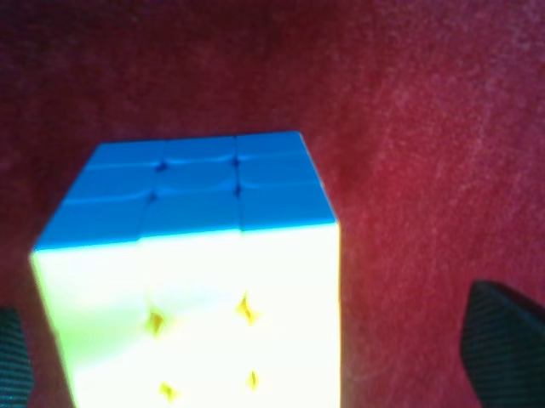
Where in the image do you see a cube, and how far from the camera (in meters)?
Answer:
(x=196, y=280), 0.100m
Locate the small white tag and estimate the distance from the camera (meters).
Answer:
no small white tag in this image
